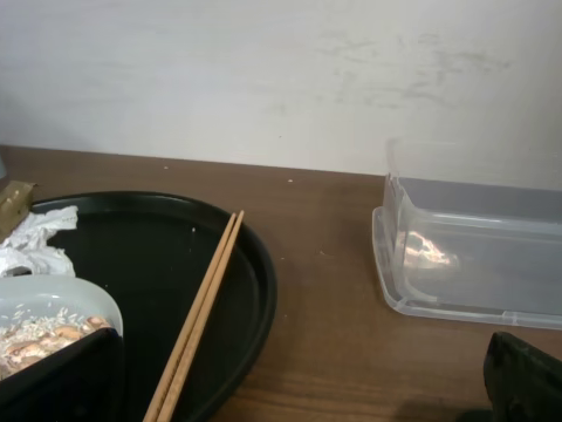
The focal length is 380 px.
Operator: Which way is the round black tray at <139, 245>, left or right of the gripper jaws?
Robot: Left
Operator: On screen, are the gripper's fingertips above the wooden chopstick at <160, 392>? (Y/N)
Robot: Y
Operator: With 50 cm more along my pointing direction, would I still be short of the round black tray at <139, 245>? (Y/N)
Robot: N
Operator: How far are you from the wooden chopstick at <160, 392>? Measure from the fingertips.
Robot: 8.2 in
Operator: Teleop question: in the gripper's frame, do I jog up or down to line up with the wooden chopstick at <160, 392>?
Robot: Down
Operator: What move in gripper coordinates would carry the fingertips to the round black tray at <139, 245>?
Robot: 7.1 in left, then 5.4 in down, then 11.4 in forward
